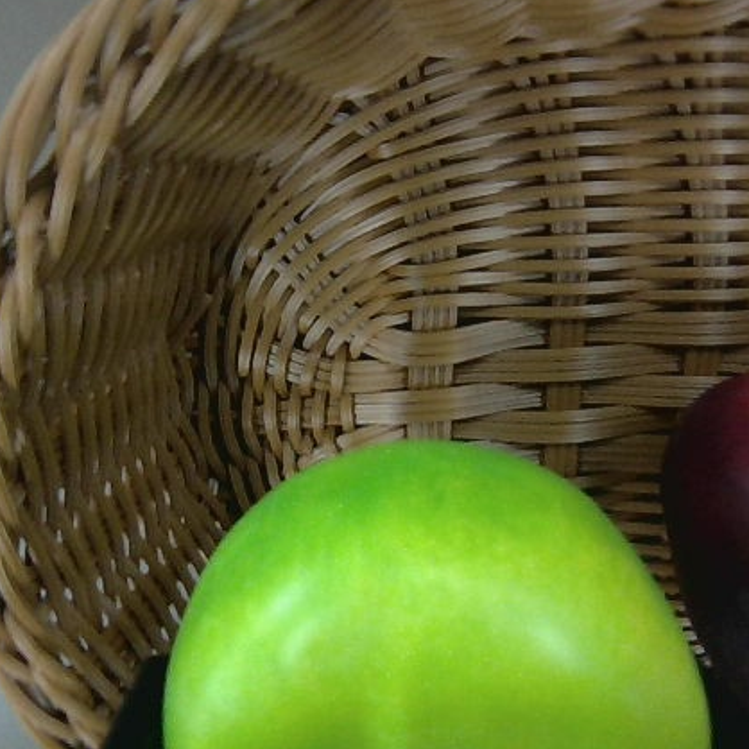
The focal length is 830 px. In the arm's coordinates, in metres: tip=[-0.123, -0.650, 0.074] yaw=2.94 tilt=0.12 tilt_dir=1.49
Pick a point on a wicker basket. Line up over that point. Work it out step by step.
Wicker basket: at (316, 203)
Spot straight below the gripper: (394, 539)
Offset right in the picture ≈ -0.018 m
Offset up in the picture ≈ 0.088 m
Picture right, in the arm's axes = (cos(yaw), sin(yaw)) = (cos(2.94), sin(2.94)) = (-0.980, 0.200)
Picture up, in the arm's axes = (-sin(yaw), cos(yaw)) = (-0.200, -0.980)
Move = offset right * picture right + offset up * picture up = -0.018 * (-0.980, 0.200) + 0.088 * (-0.200, -0.980) = (0.000, -0.090) m
Target = tip + move = (-0.123, -0.650) + (0.000, -0.090) = (-0.123, -0.740) m
Distance to move = sqrt(0.000^2 + (-0.090)^2) = 0.090 m
Already lined up (within 0.02 m)? 0.090 >= 0.02, so no
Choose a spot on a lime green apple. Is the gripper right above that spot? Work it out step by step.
Lime green apple: at (423, 628)
Spot straight below the gripper: (394, 539)
Offset right in the picture ≈ -0.003 m
Offset up in the picture ≈ 0.035 m (measured parallel to the ground, though from here the point appears below the landing spot)
Picture right, in the arm's axes = (cos(yaw), sin(yaw)) = (cos(2.94), sin(2.94)) = (-0.980, 0.200)
Picture up, in the arm's axes = (-sin(yaw), cos(yaw)) = (-0.200, -0.980)
Move = offset right * picture right + offset up * picture up = -0.003 * (-0.980, 0.200) + 0.035 * (-0.200, -0.980) = (-0.004, -0.035) m
Target = tip + move = (-0.123, -0.650) + (-0.004, -0.035) = (-0.127, -0.685) m
Distance to move = sqrt((-0.004)^2 + (-0.035)^2) = 0.035 m
Lined up (within 0.02 m)? 0.035 >= 0.02, so no
